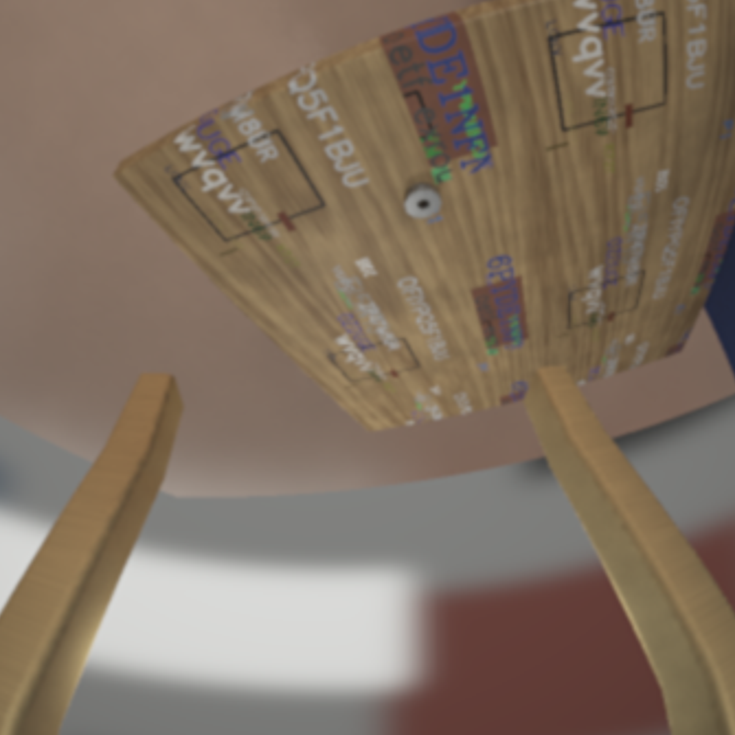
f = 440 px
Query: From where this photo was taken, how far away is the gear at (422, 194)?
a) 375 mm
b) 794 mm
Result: a)
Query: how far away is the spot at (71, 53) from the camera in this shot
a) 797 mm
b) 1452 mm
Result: a)
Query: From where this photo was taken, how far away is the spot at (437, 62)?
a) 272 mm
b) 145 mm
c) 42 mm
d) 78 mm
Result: a)
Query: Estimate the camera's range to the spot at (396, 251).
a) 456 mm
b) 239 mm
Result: a)
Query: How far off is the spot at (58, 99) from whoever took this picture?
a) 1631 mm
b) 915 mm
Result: b)
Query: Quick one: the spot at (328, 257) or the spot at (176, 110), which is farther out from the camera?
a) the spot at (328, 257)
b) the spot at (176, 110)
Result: b)
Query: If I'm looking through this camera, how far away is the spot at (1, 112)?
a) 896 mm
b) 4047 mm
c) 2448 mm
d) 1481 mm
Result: a)
